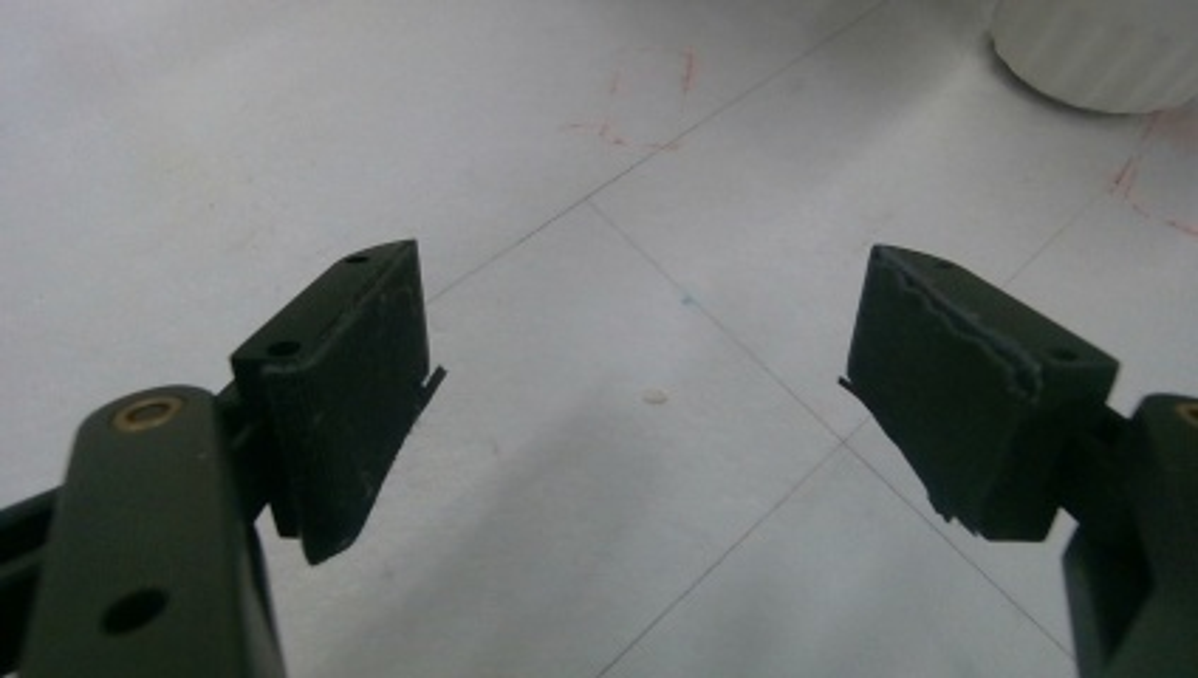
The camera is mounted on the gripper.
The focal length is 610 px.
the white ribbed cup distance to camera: 16.4 cm.
